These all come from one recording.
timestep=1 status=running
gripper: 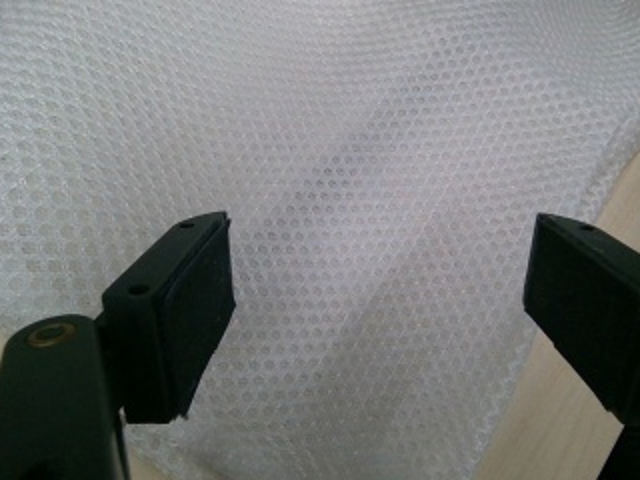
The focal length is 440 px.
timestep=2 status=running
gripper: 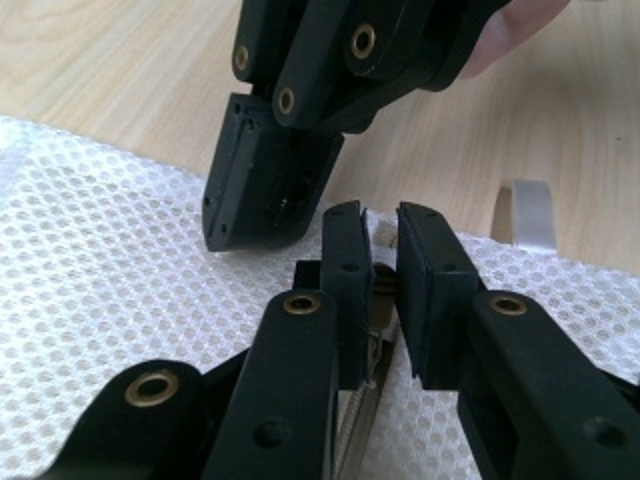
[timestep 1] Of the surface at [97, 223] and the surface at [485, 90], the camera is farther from the surface at [485, 90].
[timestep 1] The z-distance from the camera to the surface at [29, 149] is 14 centimeters.
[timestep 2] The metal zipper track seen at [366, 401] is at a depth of 11 centimeters.
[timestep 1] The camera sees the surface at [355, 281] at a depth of 14 centimeters.
